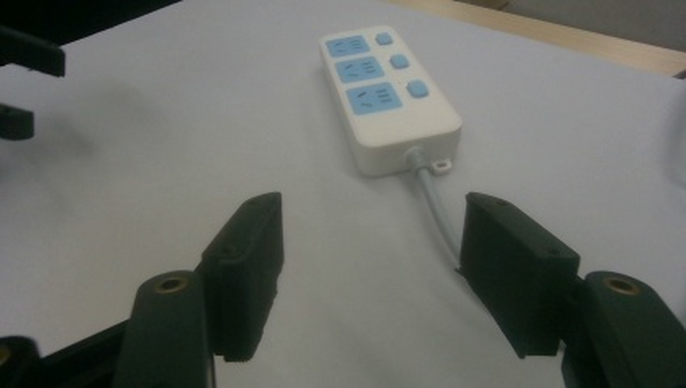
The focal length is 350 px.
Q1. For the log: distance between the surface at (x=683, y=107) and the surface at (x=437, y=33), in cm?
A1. I'd say 21.7 cm.

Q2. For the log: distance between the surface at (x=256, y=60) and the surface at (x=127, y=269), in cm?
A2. I'd say 24.2 cm.

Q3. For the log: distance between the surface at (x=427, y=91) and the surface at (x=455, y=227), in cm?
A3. I'd say 10.1 cm.

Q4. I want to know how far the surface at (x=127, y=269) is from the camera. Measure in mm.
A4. 208 mm, roughly.

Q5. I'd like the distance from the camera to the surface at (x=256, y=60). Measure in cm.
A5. That's 36.2 cm.

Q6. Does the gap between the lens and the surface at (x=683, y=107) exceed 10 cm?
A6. yes

